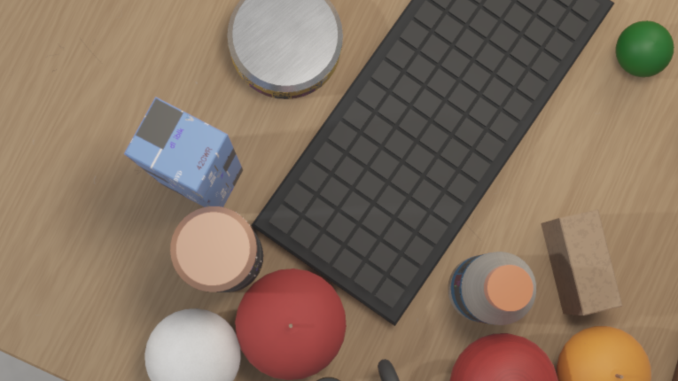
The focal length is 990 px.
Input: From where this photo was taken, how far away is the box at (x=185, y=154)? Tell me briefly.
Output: Depth: 579 mm.
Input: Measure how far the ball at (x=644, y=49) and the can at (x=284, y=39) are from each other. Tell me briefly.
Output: roughly 266 mm
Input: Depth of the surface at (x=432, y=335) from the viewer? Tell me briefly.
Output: Its depth is about 744 mm.
